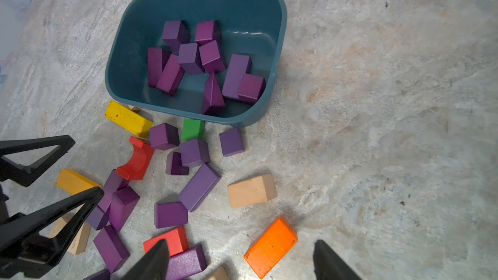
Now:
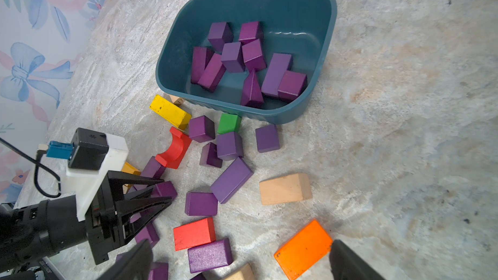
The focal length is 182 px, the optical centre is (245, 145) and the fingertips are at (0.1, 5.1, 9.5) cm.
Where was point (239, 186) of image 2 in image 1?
[207, 192]
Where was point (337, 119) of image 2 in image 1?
[296, 119]
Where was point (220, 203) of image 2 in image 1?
[190, 211]
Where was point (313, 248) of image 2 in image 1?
[280, 244]
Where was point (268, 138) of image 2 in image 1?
[233, 142]
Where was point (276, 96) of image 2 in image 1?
[237, 99]
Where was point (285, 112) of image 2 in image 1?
[245, 118]
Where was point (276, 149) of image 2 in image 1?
[241, 152]
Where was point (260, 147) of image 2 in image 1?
[225, 151]
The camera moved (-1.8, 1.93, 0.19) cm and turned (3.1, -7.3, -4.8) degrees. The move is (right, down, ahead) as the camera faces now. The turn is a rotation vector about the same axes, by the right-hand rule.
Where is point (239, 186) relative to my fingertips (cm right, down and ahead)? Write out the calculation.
Match in image 1: (207, 192)
Lens distortion: small, but non-square pixels can throw off triangulation
Estimated depth ~ 25.8 cm
Right of the camera ~ -0.8 cm
Down from the camera ~ 5.4 cm
From the fingertips = (right, down, depth) - fingertips = (-0.8, 5.4, 25.8) - (0.1, 5.1, 9.5) = (-0.9, 0.3, 16.3) cm
Between the fingers? no
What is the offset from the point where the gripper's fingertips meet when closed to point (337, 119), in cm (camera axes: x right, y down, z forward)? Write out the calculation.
Match in image 1: (296, 119)
Lens distortion: small
With the camera's turn undone = (296, 119) rotated by (-3.1, 7.3, 4.8) degrees = (323, 134)
Disparity in y = 134 - 119 = 15 px
Pixels from centre = 134 - 145 = -11 px
Depth = (focal length * move down - pixels from centre * move ahead) / disparity = (182 * 1.93 - (-11) * 0.19) / 15 = (351.26 - (-2.09)) / 15 = 353.35 / 15 = 23.6 cm
Right of the camera ~ 12.1 cm
Down from the camera ~ -3.2 cm
From the fingertips = (right, down, depth) - fingertips = (12.1, -3.2, 23.6) - (0.1, 5.1, 9.5) = (12.0, -8.3, 14.1) cm
Between the fingers? no
